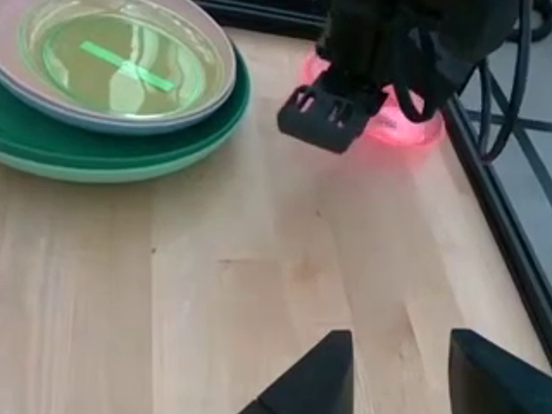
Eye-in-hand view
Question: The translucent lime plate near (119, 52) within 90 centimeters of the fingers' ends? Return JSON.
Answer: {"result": true}

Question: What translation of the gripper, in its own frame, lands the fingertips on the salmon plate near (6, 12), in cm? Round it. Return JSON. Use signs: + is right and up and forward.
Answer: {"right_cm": -26, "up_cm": 8, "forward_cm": 35}

